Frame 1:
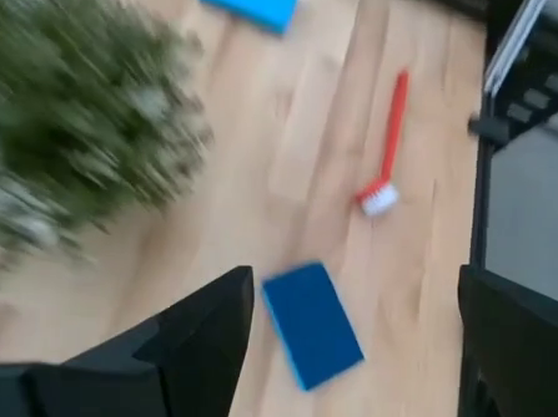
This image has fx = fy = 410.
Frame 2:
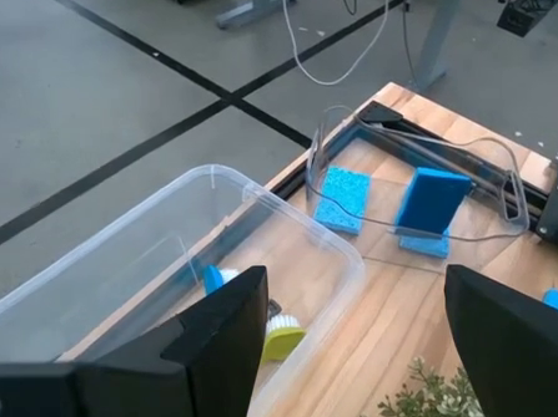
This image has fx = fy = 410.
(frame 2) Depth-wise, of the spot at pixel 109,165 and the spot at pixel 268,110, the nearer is the spot at pixel 109,165.
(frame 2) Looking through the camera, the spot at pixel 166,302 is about 44.1cm away.
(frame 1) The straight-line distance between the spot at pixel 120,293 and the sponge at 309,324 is 16.6cm.
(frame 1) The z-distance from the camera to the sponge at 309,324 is 36.7cm.
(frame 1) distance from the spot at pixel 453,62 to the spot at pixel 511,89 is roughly 18.0cm
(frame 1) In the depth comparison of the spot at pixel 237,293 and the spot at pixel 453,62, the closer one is the spot at pixel 237,293.
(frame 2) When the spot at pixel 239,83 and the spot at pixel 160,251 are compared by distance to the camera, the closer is the spot at pixel 160,251.
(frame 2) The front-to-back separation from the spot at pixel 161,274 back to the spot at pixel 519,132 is 166.2cm.
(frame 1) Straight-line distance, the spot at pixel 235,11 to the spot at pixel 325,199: 24.1cm.
